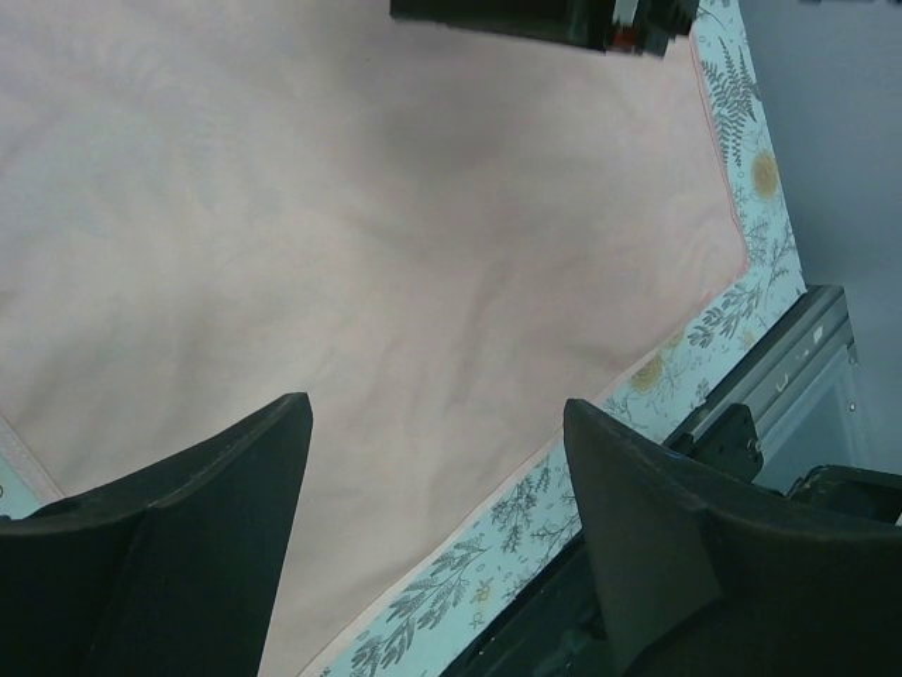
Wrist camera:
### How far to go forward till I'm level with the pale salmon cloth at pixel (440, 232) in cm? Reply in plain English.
The pale salmon cloth: 15.7 centimetres.

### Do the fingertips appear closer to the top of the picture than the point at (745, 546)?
Yes.

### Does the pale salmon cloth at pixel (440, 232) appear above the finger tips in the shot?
Yes.

